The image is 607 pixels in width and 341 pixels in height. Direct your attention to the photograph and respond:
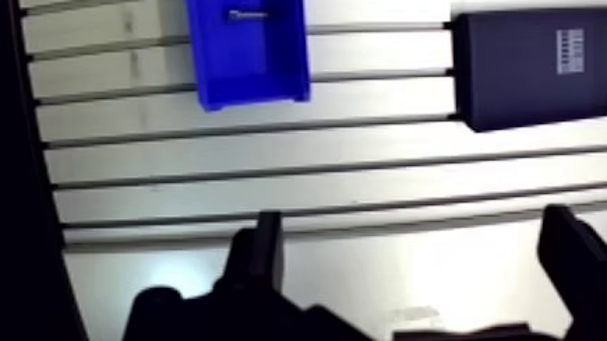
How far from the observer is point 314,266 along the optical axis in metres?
0.613

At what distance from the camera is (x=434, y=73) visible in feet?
1.836

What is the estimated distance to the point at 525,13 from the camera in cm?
52.3

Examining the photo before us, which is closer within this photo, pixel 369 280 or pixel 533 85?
pixel 533 85

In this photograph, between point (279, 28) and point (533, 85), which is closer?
point (279, 28)

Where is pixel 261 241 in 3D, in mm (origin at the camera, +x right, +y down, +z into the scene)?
(-11, 19, 145)

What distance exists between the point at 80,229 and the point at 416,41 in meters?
0.436

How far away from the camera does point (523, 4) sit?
0.528 m

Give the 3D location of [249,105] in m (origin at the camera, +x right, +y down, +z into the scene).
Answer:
(-0.056, -0.067, 0.552)

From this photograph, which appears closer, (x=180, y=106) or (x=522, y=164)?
(x=180, y=106)

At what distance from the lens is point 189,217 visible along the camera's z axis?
0.592 metres

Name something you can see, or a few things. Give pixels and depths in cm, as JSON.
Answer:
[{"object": "dark tray", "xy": [519, 80], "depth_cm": 55.1}, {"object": "table", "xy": [360, 171], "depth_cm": 58.6}, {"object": "blue bin", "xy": [254, 74], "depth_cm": 53.7}, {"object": "bolt", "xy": [247, 14], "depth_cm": 50.7}]

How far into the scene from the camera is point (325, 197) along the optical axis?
1.948 ft

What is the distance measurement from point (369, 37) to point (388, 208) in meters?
0.196

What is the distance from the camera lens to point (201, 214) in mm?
592

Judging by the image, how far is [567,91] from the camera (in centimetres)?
55.8

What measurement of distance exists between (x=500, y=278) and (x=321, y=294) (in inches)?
8.95

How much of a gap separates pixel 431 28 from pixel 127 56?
1.048 feet
